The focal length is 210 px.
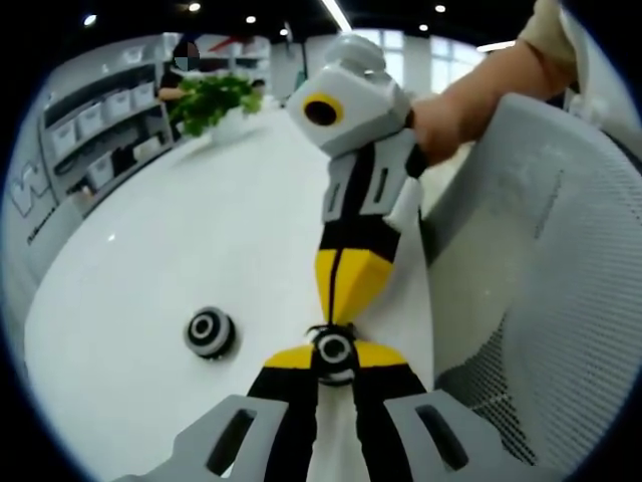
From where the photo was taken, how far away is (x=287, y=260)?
8.15 inches

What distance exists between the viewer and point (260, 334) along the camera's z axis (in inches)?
5.91

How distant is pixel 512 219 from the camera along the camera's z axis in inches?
5.16

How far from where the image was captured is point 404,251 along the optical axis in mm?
206

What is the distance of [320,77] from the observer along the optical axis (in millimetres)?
101

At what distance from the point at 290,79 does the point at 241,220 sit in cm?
446.3

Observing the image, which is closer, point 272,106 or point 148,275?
point 148,275

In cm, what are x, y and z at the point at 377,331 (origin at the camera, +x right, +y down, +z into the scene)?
(3.6, 6.3, 14.8)

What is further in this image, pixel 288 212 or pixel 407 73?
pixel 407 73

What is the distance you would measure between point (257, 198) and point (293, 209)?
7.5 centimetres

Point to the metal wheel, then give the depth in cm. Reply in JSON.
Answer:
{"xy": [335, 350], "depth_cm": 11.9}

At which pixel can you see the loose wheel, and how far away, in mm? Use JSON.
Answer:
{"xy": [209, 333], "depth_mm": 128}

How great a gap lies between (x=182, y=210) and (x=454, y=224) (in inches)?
16.23

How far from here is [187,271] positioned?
0.20 meters

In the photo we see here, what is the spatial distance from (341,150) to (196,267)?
0.640 ft

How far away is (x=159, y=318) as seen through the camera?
15.6cm

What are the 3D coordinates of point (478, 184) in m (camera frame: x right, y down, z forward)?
(0.147, -0.062, 0.166)

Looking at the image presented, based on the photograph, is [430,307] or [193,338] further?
[430,307]

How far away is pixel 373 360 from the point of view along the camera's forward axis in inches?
3.45
